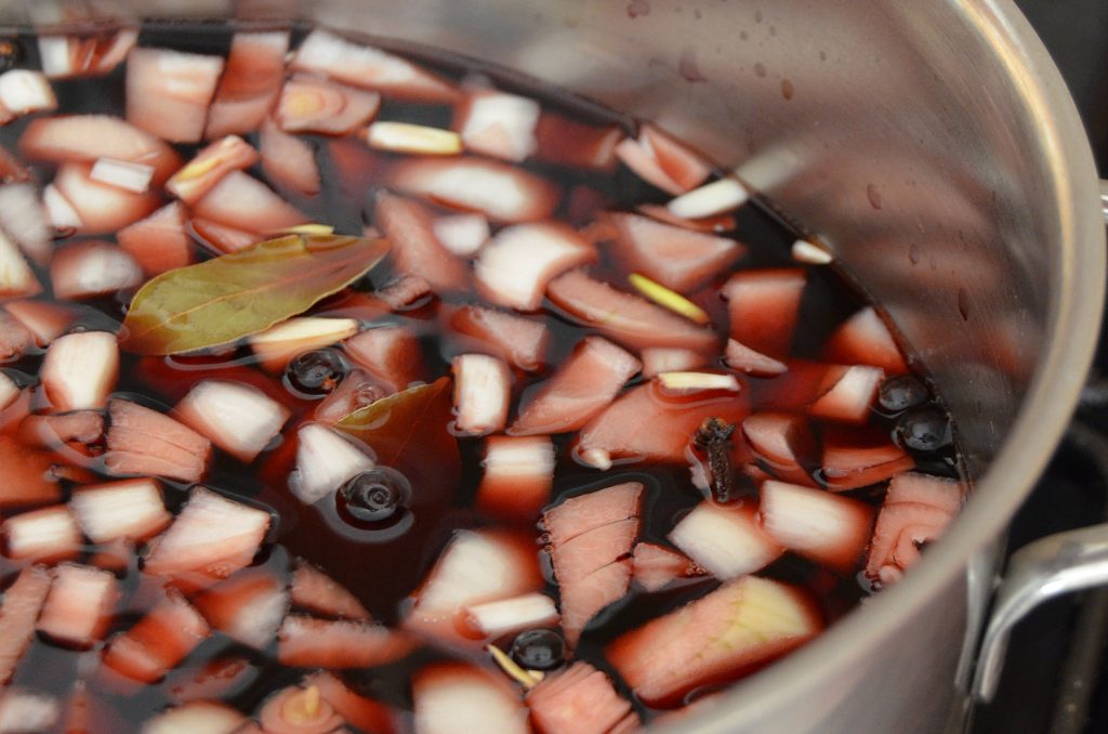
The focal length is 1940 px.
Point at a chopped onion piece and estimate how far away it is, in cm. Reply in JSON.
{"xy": [412, 139], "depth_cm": 42.9}
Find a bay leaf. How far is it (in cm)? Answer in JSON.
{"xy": [242, 291], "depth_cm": 38.6}
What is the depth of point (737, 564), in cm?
35.5
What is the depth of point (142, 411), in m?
0.367
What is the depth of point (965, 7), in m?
0.349
